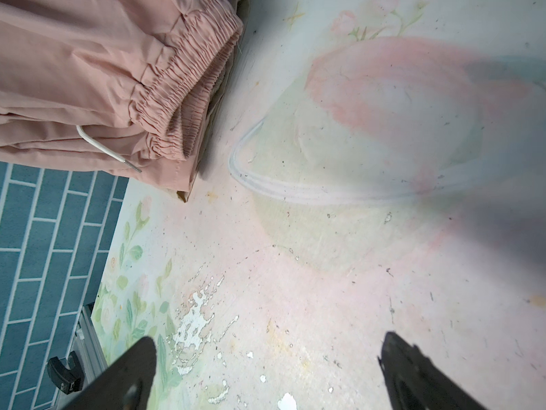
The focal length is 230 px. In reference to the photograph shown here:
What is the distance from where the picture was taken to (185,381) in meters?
0.28

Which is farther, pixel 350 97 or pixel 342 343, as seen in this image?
pixel 350 97

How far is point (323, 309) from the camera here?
0.20 meters

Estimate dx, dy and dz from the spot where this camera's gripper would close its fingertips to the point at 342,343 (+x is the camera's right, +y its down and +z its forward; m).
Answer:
(0.060, 0.050, 0.091)

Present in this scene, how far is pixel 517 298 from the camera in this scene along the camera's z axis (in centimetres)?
13.3

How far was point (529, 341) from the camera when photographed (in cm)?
12.8

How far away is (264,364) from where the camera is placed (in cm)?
22.2

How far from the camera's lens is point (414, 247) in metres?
0.17

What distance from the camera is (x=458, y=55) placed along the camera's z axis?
17.0cm

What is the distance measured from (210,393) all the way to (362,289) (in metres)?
0.21

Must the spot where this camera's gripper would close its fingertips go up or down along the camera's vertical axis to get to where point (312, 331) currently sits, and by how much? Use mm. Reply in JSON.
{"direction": "down", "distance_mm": 50}

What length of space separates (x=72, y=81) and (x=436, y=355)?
0.37 m

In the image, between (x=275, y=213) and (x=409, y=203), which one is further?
(x=275, y=213)

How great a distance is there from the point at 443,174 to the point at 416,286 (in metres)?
0.07

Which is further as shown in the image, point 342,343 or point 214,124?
point 214,124

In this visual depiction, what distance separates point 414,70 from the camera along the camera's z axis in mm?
185

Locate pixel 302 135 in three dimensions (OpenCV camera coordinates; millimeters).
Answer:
(29, -65, 237)

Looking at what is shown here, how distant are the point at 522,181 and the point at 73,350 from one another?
81.3 centimetres

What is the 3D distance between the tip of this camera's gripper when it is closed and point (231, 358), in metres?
0.19

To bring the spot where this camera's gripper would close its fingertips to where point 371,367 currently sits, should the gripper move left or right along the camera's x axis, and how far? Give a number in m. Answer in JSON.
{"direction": "right", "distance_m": 0.077}

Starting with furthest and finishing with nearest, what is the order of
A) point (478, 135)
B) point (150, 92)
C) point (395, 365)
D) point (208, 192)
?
point (208, 192), point (150, 92), point (478, 135), point (395, 365)

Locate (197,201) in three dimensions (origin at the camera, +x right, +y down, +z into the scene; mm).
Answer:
(-109, -3, 325)

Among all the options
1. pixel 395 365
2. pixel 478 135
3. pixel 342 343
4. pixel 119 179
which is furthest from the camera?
pixel 119 179

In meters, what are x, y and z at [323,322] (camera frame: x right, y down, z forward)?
(0.042, 0.094, 0.195)

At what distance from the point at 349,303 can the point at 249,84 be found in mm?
257

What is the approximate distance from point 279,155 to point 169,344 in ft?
0.95

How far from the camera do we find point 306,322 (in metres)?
0.20
